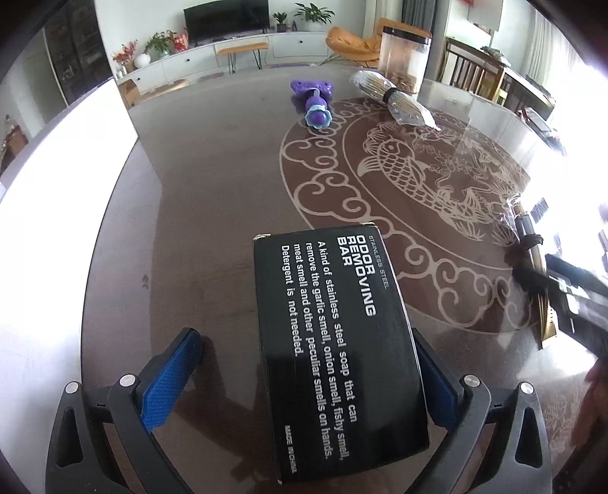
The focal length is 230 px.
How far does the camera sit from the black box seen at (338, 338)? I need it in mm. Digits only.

78

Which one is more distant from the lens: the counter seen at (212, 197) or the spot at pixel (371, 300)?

counter seen at (212, 197)

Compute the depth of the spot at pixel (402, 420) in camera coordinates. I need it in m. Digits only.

0.060

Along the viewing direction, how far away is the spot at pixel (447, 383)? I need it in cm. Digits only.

6.4

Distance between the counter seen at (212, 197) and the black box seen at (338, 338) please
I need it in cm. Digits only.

13.7

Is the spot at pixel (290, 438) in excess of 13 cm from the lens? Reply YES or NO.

NO

